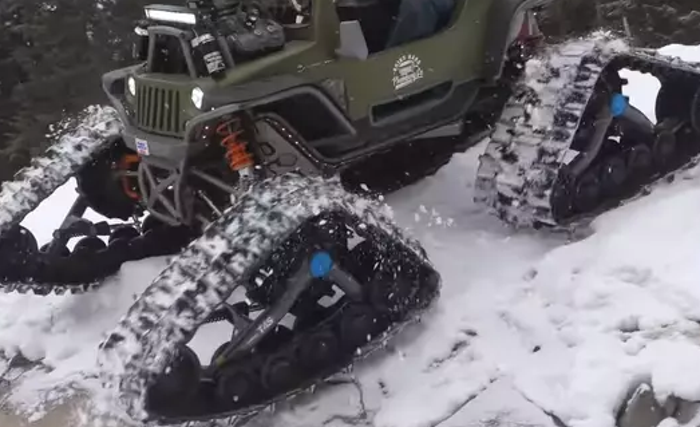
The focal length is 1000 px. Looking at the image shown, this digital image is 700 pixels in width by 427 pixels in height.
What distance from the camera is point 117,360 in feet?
12.0

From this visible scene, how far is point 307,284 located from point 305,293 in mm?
212

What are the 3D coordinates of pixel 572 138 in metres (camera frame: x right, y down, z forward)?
(1.01, -0.34, 4.67)

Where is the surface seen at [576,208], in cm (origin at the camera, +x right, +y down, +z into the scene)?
(108, -3, 490)

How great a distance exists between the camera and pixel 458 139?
549 centimetres

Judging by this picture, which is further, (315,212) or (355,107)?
(355,107)

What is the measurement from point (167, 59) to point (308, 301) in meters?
1.37

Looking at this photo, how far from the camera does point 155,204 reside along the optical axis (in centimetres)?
494

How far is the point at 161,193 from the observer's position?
4.78 metres

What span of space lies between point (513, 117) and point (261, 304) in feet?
5.07

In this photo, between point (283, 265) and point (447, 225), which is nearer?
point (283, 265)

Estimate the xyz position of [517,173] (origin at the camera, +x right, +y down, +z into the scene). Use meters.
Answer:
(0.76, -0.19, 4.67)

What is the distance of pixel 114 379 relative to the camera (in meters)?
3.63

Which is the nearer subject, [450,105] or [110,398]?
[110,398]

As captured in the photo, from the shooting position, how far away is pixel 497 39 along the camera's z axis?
5112 mm

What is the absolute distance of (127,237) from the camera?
17.7ft

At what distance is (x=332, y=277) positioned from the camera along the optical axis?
4146mm

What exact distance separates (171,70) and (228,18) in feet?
1.55

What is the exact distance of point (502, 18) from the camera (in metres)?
5.09

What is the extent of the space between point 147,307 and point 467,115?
2.34m

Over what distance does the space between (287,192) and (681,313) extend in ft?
5.33
